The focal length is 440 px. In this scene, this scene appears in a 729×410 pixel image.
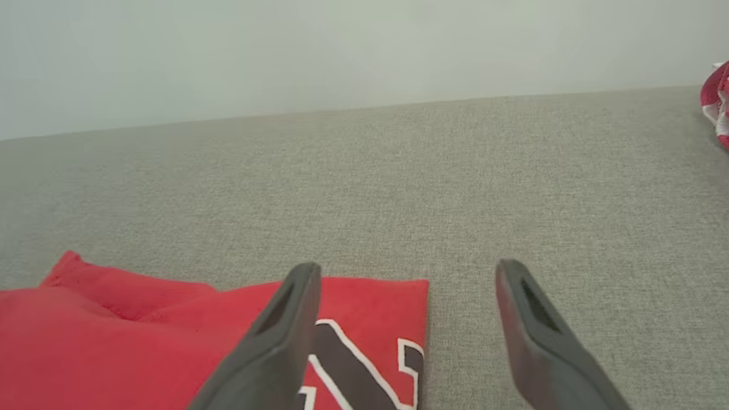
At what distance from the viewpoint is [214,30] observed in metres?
0.578

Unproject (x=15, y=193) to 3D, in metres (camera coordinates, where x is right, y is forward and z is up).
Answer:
(-0.280, 0.389, 0.007)

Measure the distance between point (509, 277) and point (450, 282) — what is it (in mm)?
115

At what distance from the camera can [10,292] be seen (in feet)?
0.681

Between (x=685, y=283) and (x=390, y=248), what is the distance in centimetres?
14.6

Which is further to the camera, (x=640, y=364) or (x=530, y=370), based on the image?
(x=640, y=364)

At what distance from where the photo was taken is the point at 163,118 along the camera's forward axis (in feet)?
2.172

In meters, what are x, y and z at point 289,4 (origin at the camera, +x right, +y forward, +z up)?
(-0.082, 0.541, 0.223)

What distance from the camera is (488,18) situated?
498 mm

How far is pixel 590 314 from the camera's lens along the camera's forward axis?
0.181 meters

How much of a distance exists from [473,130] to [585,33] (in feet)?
0.820

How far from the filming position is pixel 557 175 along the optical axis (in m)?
0.265

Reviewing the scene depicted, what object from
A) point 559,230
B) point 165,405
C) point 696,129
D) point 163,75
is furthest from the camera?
point 163,75

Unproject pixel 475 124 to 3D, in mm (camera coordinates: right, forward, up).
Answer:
(87, 349, 63)

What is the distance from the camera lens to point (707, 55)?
1.508 ft

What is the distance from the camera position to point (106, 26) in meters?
0.606

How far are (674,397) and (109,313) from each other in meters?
0.245

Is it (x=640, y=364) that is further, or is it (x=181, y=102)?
(x=181, y=102)

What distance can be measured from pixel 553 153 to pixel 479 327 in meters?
0.154

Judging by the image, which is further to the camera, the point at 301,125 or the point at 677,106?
the point at 301,125

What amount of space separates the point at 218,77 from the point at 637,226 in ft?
1.766

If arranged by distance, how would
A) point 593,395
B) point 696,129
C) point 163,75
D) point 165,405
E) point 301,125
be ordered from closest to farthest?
1. point 593,395
2. point 165,405
3. point 696,129
4. point 301,125
5. point 163,75

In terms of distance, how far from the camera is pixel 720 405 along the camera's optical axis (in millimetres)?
139
